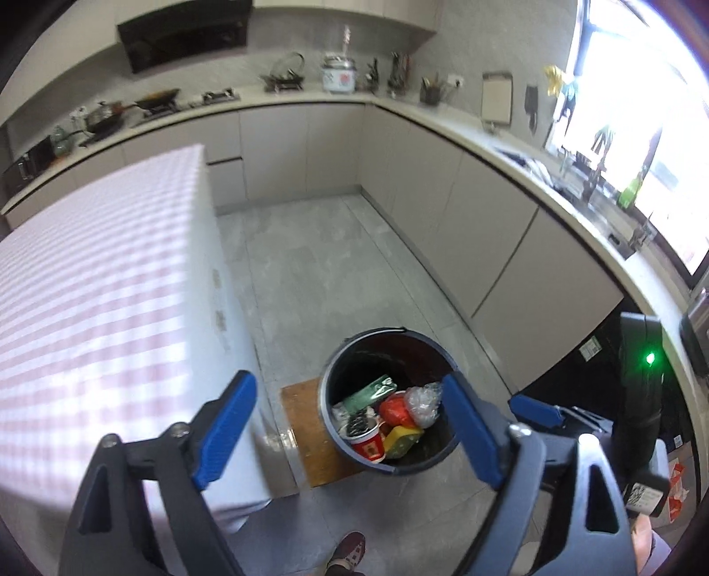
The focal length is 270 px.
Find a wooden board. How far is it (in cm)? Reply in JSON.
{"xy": [305, 434], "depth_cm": 56.0}
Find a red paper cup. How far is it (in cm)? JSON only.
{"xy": [367, 445], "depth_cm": 42.9}
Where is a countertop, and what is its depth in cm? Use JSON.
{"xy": [310, 100], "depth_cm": 129.6}
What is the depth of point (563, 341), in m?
0.729
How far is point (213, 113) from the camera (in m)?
1.144
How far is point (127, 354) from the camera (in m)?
0.177
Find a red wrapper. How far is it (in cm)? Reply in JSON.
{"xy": [394, 410], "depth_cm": 45.6}
